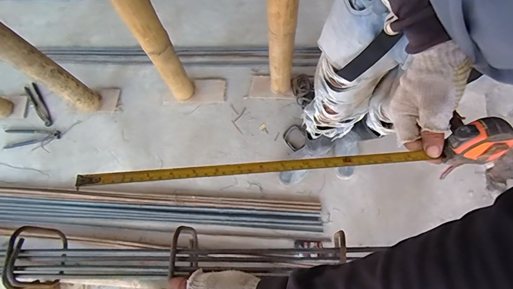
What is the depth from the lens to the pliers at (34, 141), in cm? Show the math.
Edges: (6, 132), (60, 131)
Actual size across the view ≈ 23.5 cm
Size in the image = √((60 - 6)² + (132 - 131)²) = 54 px
Focal length ≈ 320 px
Depth = focal length · actual size / size in the image = 320 · 23.5 / 54 = 139.3 cm
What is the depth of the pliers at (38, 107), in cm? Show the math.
Edges: (30, 83), (51, 125)
Actual size across the view ≈ 20.2 cm
Size in the image = √((51 - 30)² + (125 - 83)²) = 47 px
Depth = focal length · actual size / size in the image = 320 · 20.2 / 47 = 137.5 cm
